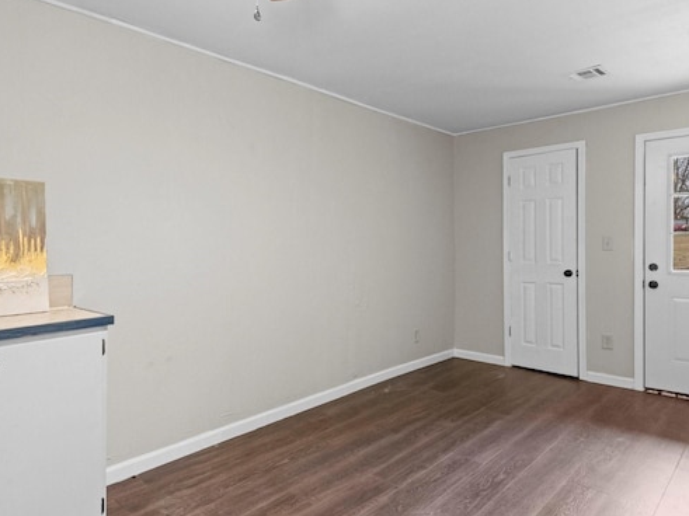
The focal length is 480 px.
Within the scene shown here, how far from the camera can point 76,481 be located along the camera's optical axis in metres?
2.04

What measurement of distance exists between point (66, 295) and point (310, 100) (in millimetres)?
2167

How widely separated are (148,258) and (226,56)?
1.36 metres

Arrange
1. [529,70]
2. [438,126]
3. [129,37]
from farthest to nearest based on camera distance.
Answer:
[438,126], [529,70], [129,37]

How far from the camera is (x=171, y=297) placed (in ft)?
9.26

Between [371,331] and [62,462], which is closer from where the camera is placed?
[62,462]

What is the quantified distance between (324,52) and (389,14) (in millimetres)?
614

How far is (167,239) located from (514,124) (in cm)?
350

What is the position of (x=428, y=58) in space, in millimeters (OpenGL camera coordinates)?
(538, 1277, -3065)

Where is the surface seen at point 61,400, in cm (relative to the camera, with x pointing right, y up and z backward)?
(-117, -59, -200)

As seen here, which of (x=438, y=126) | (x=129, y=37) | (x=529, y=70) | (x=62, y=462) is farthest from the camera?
(x=438, y=126)

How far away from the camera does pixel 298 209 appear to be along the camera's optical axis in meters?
3.56

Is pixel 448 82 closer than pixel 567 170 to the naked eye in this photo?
Yes

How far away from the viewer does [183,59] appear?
112 inches

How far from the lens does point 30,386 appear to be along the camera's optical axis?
6.30ft

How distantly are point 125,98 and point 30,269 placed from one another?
1.03 metres

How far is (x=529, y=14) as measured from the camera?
2.48m

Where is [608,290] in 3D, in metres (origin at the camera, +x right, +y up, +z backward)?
(2.28, -0.28, -4.19)

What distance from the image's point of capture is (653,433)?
10.4 ft

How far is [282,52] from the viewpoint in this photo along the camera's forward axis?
2.97 meters

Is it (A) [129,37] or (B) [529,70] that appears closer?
(A) [129,37]

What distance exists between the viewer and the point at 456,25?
8.54 ft

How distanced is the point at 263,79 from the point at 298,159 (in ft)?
1.97
